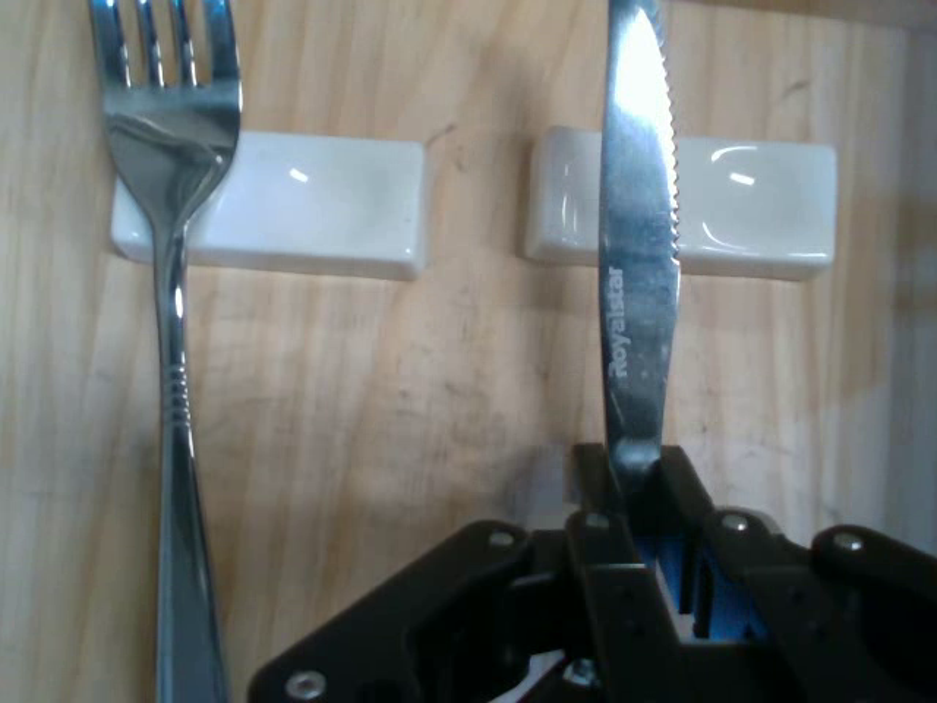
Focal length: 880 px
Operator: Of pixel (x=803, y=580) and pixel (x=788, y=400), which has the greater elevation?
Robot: pixel (x=803, y=580)
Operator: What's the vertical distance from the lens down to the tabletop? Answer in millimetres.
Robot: 230 millimetres
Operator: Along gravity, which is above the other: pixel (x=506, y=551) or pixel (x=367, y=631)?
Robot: pixel (x=367, y=631)
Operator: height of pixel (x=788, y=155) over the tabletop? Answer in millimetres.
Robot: 16 millimetres
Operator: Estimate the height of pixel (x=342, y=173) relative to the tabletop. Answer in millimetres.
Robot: 16 millimetres
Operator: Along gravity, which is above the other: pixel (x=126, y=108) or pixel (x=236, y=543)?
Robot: pixel (x=126, y=108)
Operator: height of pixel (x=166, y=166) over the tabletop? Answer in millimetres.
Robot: 21 millimetres
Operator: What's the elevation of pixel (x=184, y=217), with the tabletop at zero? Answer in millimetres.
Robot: 19 millimetres
